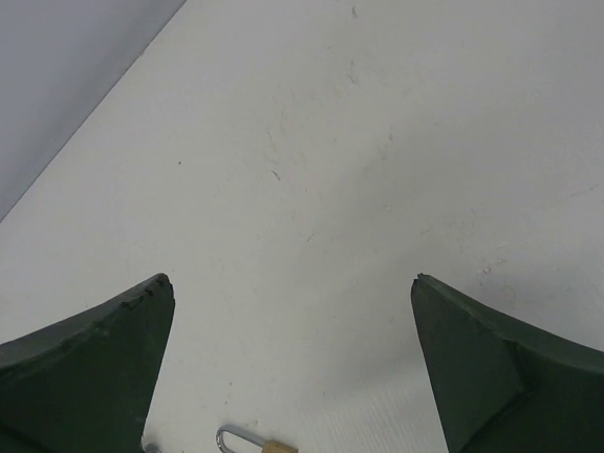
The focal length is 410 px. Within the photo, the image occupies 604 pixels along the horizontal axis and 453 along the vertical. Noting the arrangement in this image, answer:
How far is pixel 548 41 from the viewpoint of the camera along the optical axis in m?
0.254

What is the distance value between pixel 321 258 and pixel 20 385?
258 mm

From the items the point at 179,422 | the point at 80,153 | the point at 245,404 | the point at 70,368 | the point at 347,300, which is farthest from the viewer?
the point at 80,153

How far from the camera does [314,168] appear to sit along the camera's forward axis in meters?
0.337

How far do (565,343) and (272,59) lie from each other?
36.4cm

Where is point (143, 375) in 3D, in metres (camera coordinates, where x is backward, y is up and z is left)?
(-0.118, -0.044, 0.047)

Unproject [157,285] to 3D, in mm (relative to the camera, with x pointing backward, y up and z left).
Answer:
(-131, -19, 47)

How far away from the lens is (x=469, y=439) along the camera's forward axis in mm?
102

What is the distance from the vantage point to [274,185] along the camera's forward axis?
358 mm

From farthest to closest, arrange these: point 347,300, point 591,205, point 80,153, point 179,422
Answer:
point 80,153 > point 179,422 > point 347,300 > point 591,205

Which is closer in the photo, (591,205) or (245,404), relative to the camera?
(591,205)

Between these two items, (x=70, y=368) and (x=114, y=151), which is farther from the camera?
(x=114, y=151)

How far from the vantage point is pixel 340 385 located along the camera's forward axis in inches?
11.31

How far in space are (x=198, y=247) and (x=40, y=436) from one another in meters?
0.331

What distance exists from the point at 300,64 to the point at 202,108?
124mm

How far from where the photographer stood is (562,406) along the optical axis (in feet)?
0.219

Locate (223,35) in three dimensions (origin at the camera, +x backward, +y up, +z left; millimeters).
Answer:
(-437, 204, 84)

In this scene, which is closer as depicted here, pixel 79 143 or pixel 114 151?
pixel 114 151

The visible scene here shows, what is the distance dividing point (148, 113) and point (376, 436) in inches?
16.77

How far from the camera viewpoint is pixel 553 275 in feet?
0.751

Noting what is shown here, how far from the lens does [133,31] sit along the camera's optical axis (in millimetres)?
521

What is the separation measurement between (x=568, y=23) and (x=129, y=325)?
0.963ft

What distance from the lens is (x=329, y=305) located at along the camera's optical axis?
304 mm
